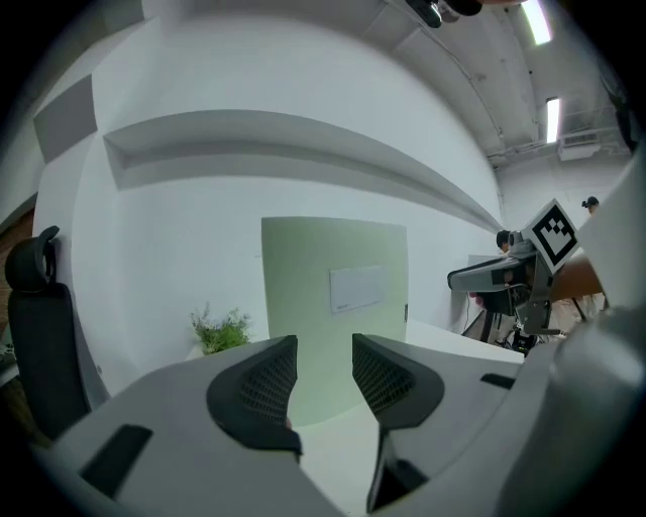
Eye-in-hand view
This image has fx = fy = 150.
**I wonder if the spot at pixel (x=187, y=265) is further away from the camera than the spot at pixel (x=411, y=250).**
no

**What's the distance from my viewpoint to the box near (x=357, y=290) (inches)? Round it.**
8 inches

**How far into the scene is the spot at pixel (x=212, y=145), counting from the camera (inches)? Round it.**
16 inches

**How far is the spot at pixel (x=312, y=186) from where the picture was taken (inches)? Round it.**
22 inches

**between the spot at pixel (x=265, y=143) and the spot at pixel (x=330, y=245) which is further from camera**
the spot at pixel (x=265, y=143)

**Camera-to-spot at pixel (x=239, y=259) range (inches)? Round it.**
18 inches

